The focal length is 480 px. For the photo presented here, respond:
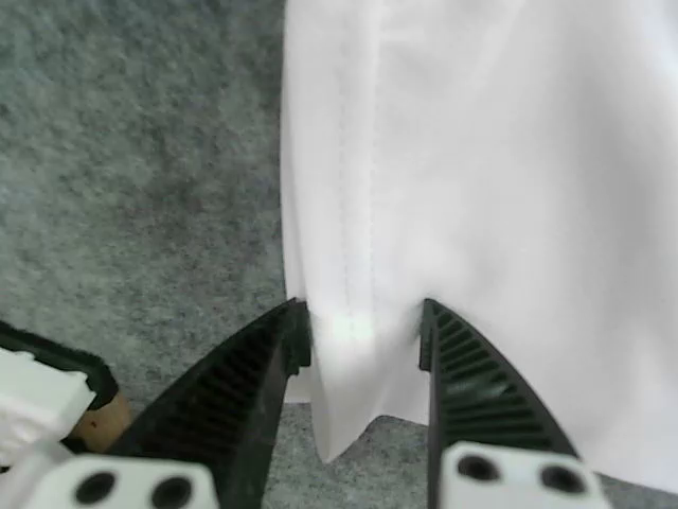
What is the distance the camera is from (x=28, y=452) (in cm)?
12.8

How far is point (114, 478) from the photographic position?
7.4 centimetres

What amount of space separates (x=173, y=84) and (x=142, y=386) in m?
0.083

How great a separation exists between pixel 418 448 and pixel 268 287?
0.069m

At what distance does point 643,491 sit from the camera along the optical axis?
139 millimetres

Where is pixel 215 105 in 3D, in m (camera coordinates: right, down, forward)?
(-0.023, -0.028, 0.093)

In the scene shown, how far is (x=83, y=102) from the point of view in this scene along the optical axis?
0.094 m

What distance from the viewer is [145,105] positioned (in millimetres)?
94

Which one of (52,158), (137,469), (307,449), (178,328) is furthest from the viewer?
(307,449)

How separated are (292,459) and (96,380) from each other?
6.0 cm

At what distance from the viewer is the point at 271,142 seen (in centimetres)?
9.7

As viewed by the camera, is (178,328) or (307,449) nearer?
(178,328)

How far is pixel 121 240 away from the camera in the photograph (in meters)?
0.109

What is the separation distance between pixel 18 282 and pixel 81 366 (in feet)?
0.094

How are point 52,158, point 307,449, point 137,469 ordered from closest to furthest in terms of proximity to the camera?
1. point 137,469
2. point 52,158
3. point 307,449

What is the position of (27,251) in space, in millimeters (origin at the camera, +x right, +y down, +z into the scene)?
(-72, 0, 113)

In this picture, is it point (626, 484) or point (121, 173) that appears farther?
point (626, 484)

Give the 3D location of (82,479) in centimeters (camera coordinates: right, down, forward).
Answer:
(-3.8, 3.5, 7.3)

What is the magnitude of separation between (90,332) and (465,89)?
108mm

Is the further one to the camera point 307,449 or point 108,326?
point 307,449

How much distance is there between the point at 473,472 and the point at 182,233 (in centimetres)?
7.4

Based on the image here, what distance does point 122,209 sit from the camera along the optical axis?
0.105 meters

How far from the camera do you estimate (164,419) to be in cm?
8.7
